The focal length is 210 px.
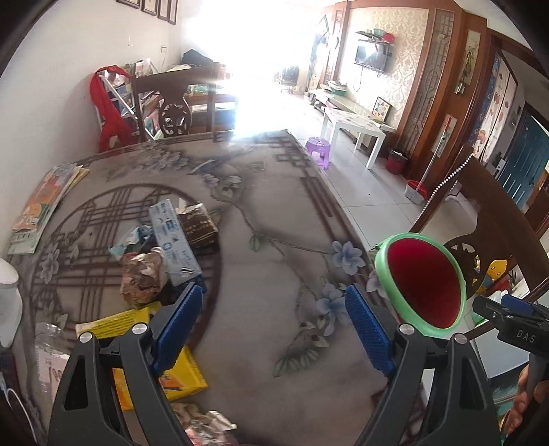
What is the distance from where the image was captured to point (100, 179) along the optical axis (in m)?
0.403

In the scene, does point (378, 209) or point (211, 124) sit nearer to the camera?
point (211, 124)

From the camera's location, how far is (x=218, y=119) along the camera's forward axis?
1771 millimetres

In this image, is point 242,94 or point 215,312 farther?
point 242,94

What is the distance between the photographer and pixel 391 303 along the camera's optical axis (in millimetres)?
273

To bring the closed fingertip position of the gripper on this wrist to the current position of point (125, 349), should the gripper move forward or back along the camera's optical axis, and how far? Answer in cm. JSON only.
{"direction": "back", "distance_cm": 7.7}

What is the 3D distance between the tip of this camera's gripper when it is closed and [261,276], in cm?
16.1

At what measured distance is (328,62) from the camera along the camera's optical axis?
3020mm

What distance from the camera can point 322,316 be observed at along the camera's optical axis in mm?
256

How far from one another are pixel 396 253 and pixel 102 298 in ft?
1.883

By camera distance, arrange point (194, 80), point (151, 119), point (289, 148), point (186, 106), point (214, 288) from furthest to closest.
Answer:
point (151, 119) > point (186, 106) > point (194, 80) > point (289, 148) > point (214, 288)

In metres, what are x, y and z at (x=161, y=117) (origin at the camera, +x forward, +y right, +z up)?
(0.775, -0.524, 0.528)

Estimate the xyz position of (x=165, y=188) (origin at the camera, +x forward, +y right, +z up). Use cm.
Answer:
(39.3, -22.8, 9.0)

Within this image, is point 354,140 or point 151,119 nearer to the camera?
point 151,119

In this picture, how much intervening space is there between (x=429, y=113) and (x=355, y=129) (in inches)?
35.37

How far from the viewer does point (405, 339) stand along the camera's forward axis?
2.43 inches

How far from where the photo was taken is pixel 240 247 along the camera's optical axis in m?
0.318

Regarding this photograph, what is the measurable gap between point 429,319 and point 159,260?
56.7cm

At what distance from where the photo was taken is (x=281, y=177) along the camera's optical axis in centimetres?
44.6

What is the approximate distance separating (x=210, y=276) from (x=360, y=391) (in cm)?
25.5

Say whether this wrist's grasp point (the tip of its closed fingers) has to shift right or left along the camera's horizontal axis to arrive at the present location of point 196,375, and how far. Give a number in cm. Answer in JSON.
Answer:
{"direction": "left", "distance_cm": 7.8}

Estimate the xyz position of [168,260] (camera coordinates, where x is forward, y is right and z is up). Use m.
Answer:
(0.233, -0.129, -0.036)

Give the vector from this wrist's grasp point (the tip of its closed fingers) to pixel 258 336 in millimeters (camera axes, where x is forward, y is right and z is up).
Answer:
(103, -19, -92)

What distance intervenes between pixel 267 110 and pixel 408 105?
212.5 cm

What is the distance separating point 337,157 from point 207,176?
1995 mm

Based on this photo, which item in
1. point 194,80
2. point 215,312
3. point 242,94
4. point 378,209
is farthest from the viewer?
point 242,94

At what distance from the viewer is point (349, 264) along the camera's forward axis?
31.5 centimetres
